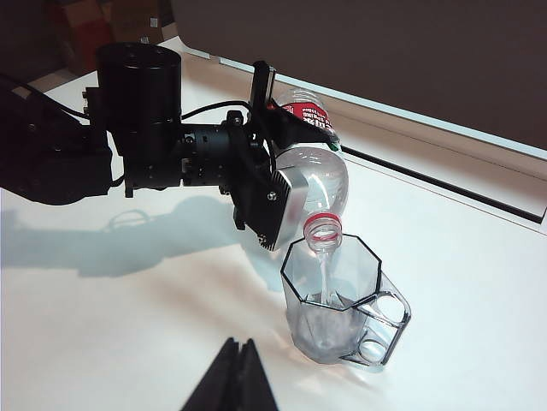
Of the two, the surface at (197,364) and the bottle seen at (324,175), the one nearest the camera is the bottle seen at (324,175).
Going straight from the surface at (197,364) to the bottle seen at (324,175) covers 8.4 in.
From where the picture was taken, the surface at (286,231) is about 12.1 in away.
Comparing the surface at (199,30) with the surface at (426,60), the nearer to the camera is the surface at (426,60).
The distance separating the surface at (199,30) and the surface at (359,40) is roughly 15.4 in.
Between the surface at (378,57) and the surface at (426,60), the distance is 3.1 in.
